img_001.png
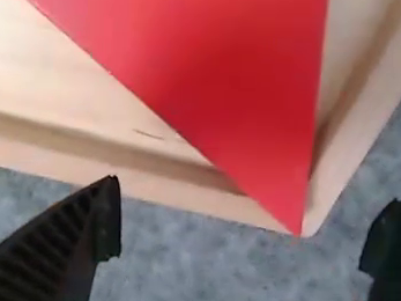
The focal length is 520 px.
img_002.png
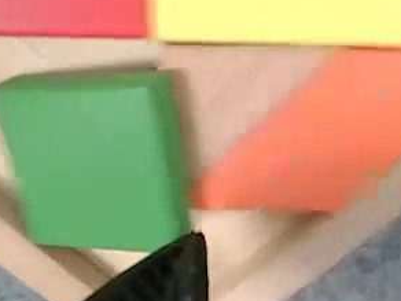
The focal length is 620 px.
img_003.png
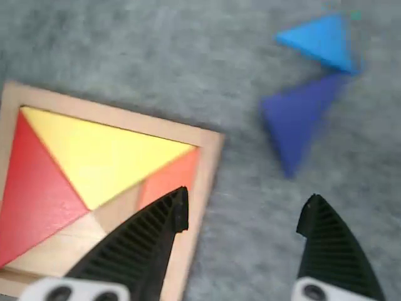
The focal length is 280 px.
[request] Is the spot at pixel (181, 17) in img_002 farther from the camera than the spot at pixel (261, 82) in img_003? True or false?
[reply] false
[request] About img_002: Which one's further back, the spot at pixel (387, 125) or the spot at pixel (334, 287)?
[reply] the spot at pixel (334, 287)
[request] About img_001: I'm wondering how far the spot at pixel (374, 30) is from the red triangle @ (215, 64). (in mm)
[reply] around 39 millimetres
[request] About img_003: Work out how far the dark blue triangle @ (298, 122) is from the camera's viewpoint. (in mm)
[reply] around 161 millimetres
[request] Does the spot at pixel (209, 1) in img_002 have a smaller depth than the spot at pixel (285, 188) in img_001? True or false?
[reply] true
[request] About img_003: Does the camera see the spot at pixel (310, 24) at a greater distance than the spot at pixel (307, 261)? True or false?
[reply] true
